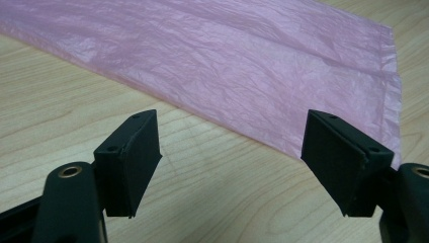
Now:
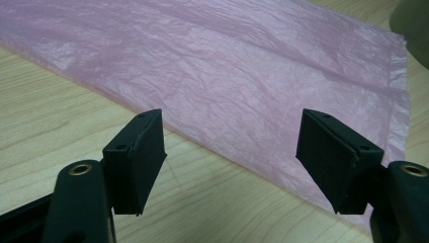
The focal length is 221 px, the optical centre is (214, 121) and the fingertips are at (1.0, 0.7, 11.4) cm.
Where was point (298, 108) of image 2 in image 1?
[303, 91]
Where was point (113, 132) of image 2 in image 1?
[114, 121]
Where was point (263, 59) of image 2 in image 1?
[268, 49]
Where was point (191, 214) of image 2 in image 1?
[184, 195]
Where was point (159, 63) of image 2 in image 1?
[175, 54]
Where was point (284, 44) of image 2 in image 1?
[286, 35]
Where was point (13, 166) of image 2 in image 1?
[20, 150]
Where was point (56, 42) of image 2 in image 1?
[77, 37]
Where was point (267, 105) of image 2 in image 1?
[275, 89]
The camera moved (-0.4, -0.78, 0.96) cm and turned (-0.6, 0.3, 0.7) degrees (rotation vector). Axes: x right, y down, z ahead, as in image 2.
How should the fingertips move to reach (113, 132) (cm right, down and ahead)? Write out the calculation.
Match in image 1: (114, 121)
Lens distortion: small
Corrected for the turn = (114, 121) rotated by (0.6, -0.3, -0.7) degrees = (113, 120)
Parallax in y = 120 - 132 = -12 px
Pixels from centre = 120 - 121 = -1 px
Depth = (focal length * move down - pixels from centre * move ahead) / parallax = (221 * (-0.78) - (-1) * 0.96) / (-12) = (-172.38 - (-0.96)) / (-12) = -171.42 / (-12) = 14.3 cm
Right of the camera = (x - centre x) * depth / focal length = (113 - 214) * 14.3 / 221 = -6.5 cm
Down from the camera = (y - centre y) * depth / focal length = (132 - 121) * 14.3 / 221 = 0.7 cm
Offset = (right, down, depth) - fingertips = (-6.5, 0.7, 14.3) - (1.0, 0.7, 11.4) = (-7.5, 0.0, 2.9) cm
Between the fingers? no
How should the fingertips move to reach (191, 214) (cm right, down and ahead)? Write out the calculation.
Match in image 1: (184, 195)
Lens distortion: small
Corrected for the turn = (184, 195) rotated by (0.6, -0.3, -0.7) degrees = (184, 193)
Parallax in y = 193 - 214 = -21 px
Pixels from centre = 193 - 121 = 72 px
Depth = (focal length * move down - pixels from centre * move ahead) / parallax = (221 * (-0.78) - 72 * 0.96) / (-21) = (-172.38 - 69.12) / (-21) = -241.5 / (-21) = 11.5 cm
Right of the camera = (x - centre x) * depth / focal length = (191 - 214) * 11.5 / 221 = -1.2 cm
Down from the camera = (y - centre y) * depth / focal length = (214 - 121) * 11.5 / 221 = 4.8 cm
Offset = (right, down, depth) - fingertips = (-1.2, 4.8, 11.5) - (1.0, 0.7, 11.4) = (-2.2, 4.1, 0.1) cm
Between the fingers? no
